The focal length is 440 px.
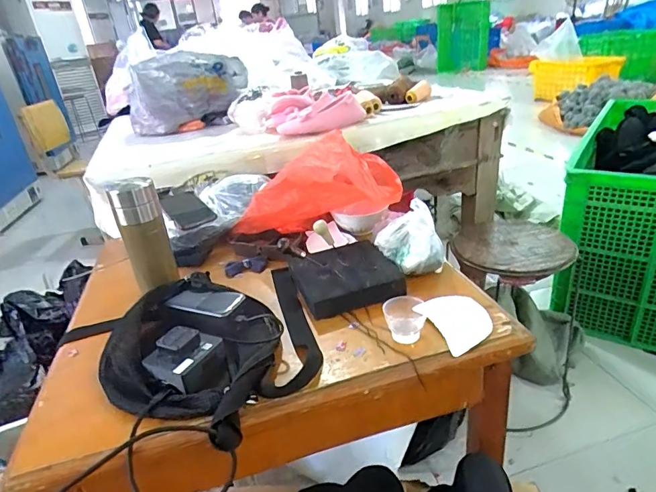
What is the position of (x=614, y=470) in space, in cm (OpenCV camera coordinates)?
(64.7, 50.6, 99.1)

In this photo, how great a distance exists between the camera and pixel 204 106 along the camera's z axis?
4.055 feet

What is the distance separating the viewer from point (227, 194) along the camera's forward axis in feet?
3.011

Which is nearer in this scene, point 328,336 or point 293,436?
point 293,436

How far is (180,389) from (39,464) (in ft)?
0.505

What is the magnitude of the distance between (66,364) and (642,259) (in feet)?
4.494

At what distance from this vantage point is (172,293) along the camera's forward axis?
2.095 feet

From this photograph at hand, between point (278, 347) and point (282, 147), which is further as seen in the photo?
point (282, 147)

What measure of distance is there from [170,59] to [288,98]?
0.329 metres

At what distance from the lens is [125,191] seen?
0.650 meters

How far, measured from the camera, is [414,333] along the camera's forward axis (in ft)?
1.853

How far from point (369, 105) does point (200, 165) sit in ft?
1.497

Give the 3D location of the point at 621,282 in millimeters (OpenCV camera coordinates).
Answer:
(843, 105, 1262)

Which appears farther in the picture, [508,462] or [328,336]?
[508,462]

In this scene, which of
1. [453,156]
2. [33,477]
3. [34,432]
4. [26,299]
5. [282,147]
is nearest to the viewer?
[33,477]

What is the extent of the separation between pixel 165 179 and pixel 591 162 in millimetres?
1353

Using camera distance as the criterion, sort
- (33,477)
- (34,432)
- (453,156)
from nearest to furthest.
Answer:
(33,477), (34,432), (453,156)

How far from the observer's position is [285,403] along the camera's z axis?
0.503 m

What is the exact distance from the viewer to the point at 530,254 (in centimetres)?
103.0

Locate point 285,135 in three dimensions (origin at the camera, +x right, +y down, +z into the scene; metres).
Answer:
(-0.099, -0.255, 1.017)

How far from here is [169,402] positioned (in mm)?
500

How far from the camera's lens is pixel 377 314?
0.627 meters

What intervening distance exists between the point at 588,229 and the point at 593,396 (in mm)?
454
